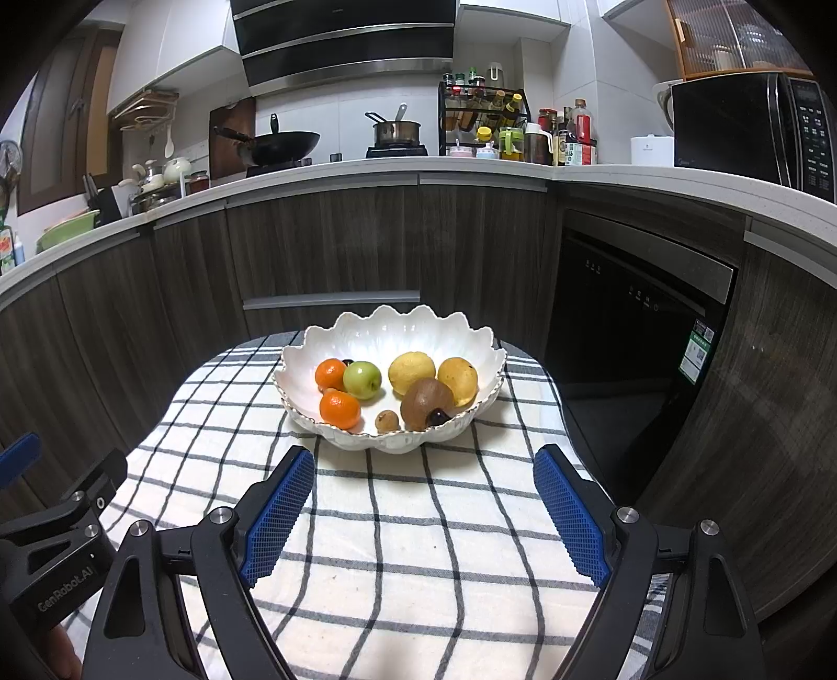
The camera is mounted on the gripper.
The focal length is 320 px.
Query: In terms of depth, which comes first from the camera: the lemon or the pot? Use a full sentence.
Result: Of the pot and the lemon, the one nearer the lens is the lemon.
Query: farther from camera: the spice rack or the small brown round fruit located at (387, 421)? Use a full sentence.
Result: In this photo, of the spice rack and the small brown round fruit located at (387, 421), the more distant one is the spice rack.
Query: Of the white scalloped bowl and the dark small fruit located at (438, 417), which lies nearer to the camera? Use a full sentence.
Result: Of the white scalloped bowl and the dark small fruit located at (438, 417), the shallower in depth is the dark small fruit.
